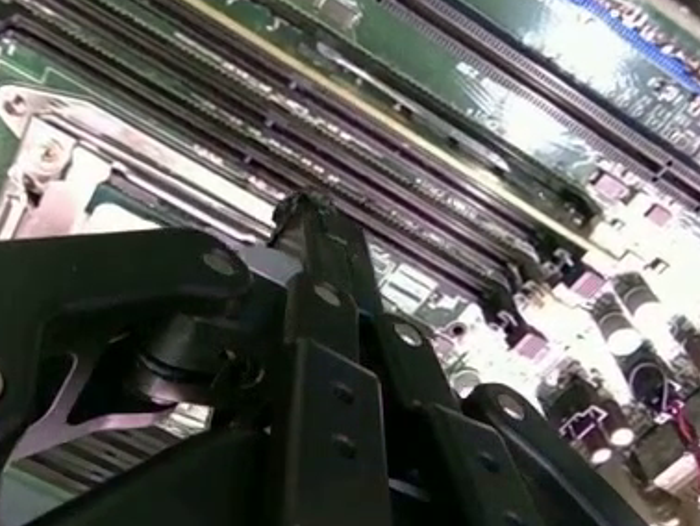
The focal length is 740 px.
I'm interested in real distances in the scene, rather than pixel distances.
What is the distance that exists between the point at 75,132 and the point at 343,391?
0.360 ft

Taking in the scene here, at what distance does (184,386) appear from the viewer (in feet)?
0.361

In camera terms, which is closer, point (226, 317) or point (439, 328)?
point (226, 317)

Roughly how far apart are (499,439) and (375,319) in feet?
0.111

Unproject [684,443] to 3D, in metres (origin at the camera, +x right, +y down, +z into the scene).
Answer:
(0.090, 0.049, 0.206)

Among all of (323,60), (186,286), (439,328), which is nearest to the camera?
(186,286)

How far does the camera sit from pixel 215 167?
0.177m

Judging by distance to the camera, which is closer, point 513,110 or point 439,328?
point 513,110

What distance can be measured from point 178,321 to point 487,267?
0.106 metres

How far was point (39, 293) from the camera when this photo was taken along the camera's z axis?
0.086 meters

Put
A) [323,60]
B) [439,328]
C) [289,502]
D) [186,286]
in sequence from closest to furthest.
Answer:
[289,502] < [186,286] < [323,60] < [439,328]

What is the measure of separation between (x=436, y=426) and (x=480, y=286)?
0.311ft

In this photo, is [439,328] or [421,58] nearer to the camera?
[421,58]

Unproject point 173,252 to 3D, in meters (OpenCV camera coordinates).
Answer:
(-0.027, -0.002, 0.109)

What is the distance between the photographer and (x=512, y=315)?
0.185 metres

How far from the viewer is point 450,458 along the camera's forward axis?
0.094 metres

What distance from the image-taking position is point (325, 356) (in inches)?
3.93

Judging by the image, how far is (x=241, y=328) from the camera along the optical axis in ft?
0.366

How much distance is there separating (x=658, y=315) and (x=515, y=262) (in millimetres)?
40

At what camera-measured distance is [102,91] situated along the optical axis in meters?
0.168

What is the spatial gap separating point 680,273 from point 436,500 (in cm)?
13.0

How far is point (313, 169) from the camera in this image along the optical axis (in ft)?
0.589

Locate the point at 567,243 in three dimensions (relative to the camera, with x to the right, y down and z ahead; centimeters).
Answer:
(5.0, -0.4, 17.6)
